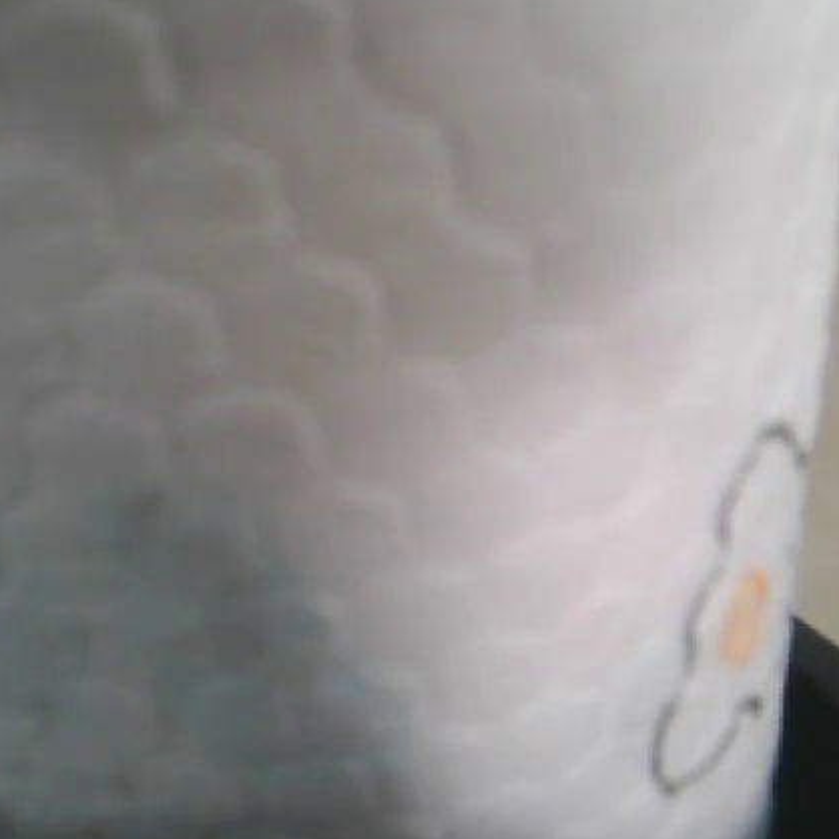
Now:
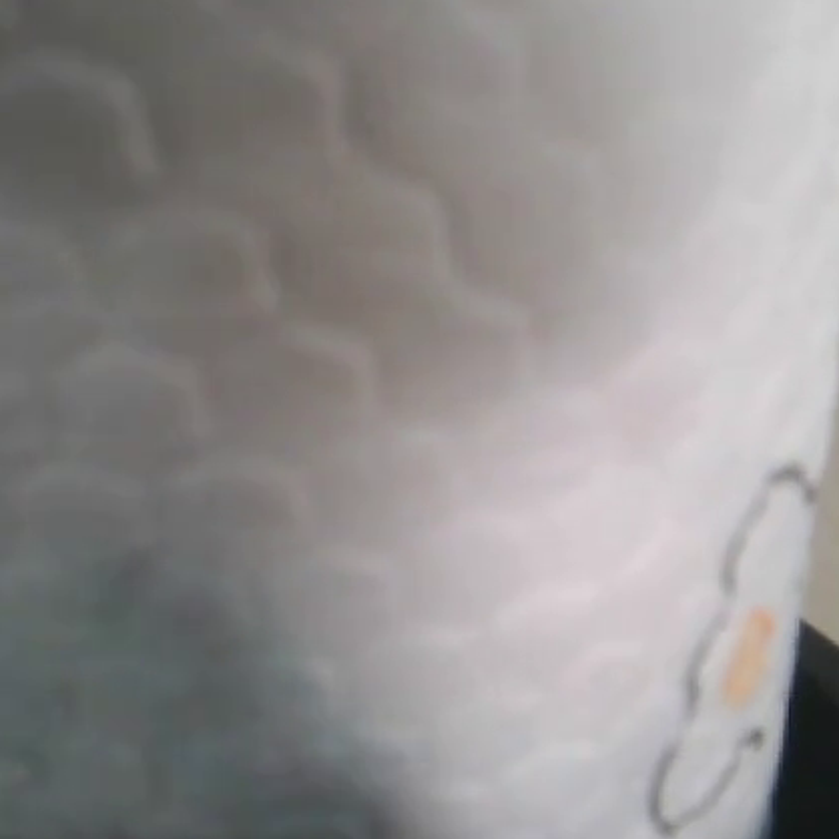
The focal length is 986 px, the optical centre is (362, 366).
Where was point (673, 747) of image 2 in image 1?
moved
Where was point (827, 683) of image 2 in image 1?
on the gripper
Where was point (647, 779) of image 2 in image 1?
moved
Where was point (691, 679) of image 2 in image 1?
moved
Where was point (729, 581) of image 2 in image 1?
moved
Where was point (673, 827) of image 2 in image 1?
moved
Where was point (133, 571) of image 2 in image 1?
moved
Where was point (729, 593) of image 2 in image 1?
moved
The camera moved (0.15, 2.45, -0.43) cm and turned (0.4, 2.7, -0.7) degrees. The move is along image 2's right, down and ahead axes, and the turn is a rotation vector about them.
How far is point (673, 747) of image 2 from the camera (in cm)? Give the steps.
In image 1: it moved, so can't triangulate
Depth: about 6.5 cm
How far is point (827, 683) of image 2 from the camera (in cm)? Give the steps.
In image 1: it moves with the camera, so can't triangulate
Depth: about 7.6 cm
